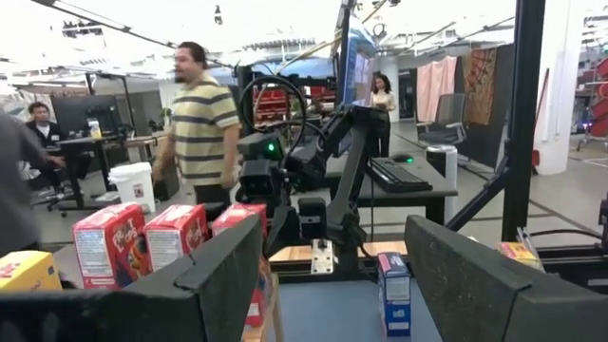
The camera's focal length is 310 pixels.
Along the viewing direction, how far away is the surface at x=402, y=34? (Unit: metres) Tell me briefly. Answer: The camera is separated from the surface at x=402, y=34 by 4.347 metres.
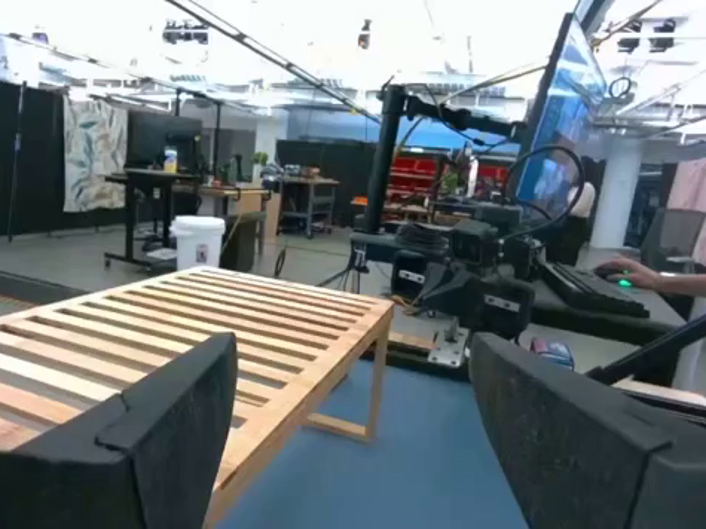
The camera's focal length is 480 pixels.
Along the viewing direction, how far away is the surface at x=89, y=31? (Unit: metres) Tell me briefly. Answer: The camera is separated from the surface at x=89, y=31 by 4.837 metres.
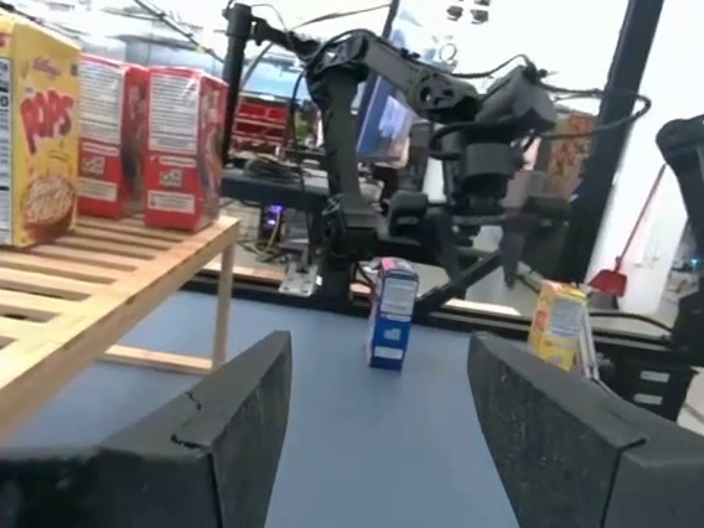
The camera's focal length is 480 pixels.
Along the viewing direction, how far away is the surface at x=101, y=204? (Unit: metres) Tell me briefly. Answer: The camera is separated from the surface at x=101, y=204 by 0.369 metres.
